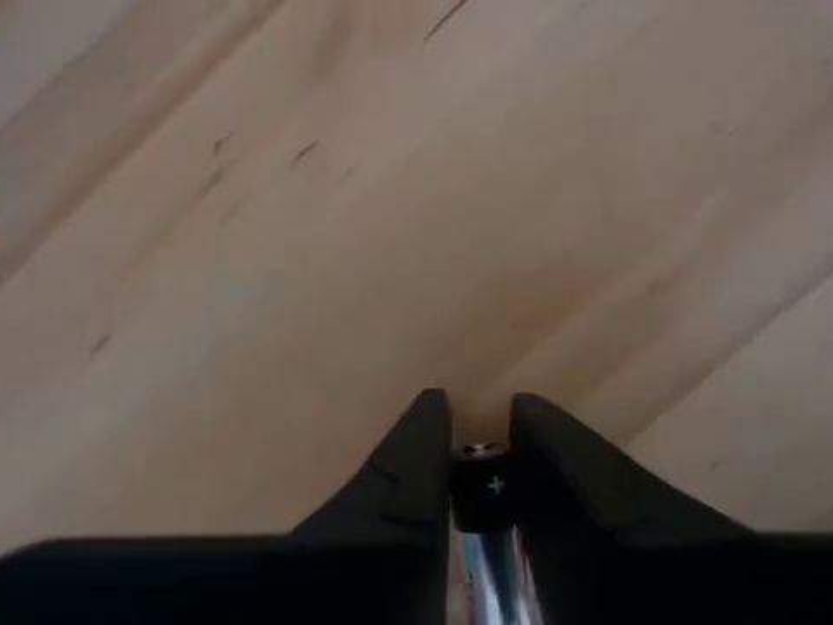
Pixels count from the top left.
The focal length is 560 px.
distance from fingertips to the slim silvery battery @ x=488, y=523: 2.3 cm
